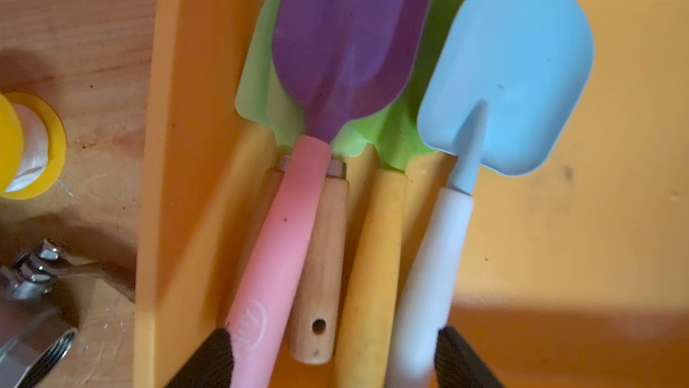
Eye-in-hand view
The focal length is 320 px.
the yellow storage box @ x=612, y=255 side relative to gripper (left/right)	Right
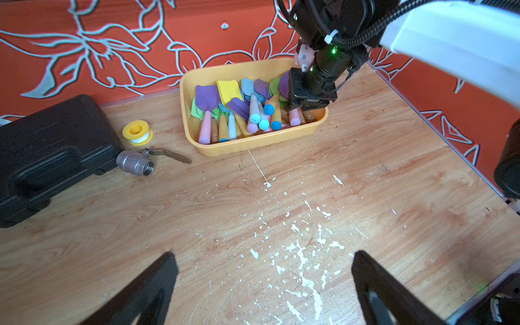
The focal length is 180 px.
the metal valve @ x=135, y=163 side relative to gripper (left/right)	Left
